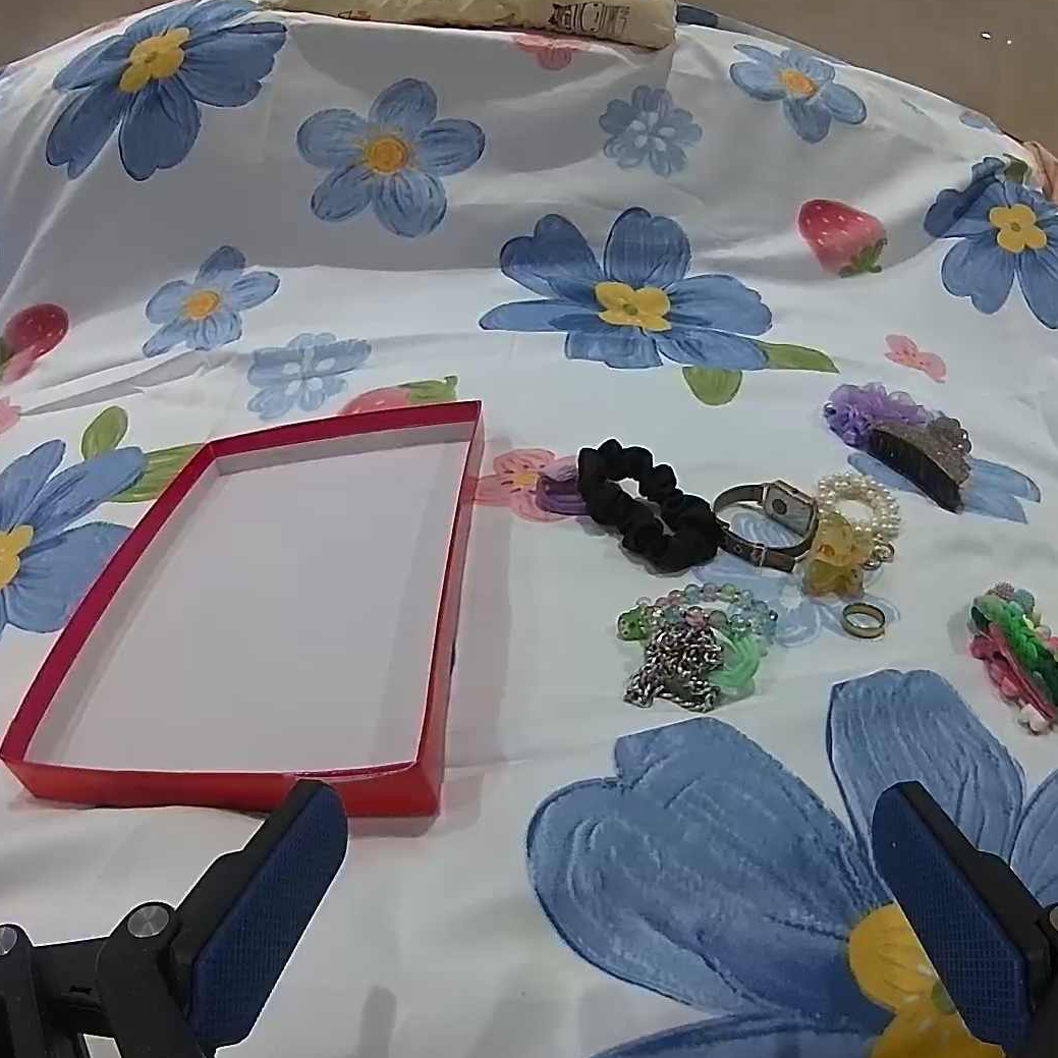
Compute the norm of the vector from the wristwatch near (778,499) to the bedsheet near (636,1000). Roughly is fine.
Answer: around 281 mm
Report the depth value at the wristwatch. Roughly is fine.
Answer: around 353 mm
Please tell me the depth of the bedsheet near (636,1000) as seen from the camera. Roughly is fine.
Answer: around 150 mm
